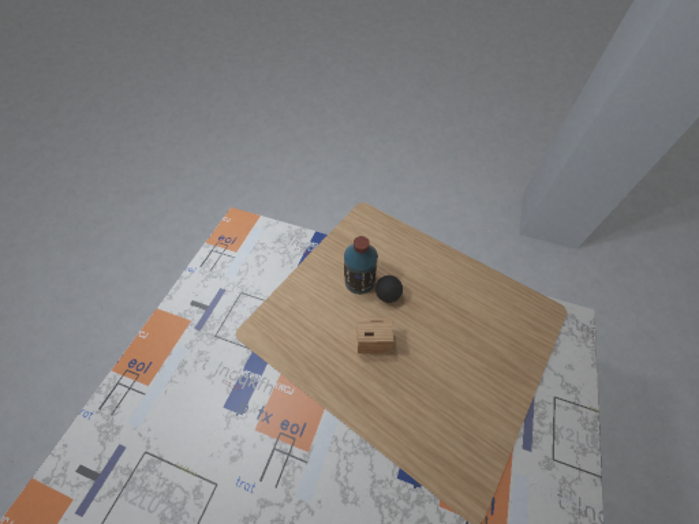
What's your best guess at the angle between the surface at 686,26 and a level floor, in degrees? 90
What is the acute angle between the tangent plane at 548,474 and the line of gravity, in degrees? 90
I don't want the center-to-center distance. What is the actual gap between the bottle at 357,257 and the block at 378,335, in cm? 8.1
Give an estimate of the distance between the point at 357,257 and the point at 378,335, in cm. 14.7
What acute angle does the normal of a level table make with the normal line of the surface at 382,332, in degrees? 0
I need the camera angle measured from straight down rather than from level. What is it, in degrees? 34
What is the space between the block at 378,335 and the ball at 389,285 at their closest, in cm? 5.0
